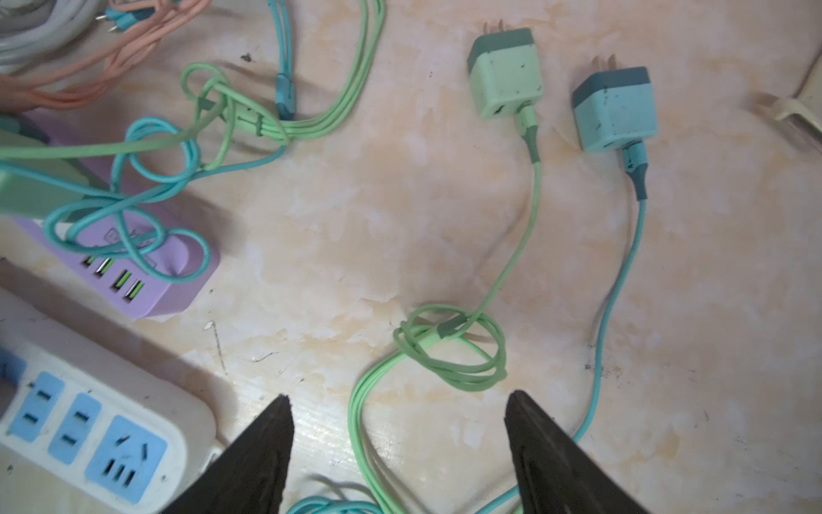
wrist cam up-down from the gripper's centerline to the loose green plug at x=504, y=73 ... Up 0.10 m
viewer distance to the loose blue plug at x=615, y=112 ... 0.19 m
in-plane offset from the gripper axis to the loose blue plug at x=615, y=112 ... Right 0.15 m, up 0.07 m
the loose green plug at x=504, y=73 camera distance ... 0.19 m
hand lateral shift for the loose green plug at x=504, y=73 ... Right 0.07 m
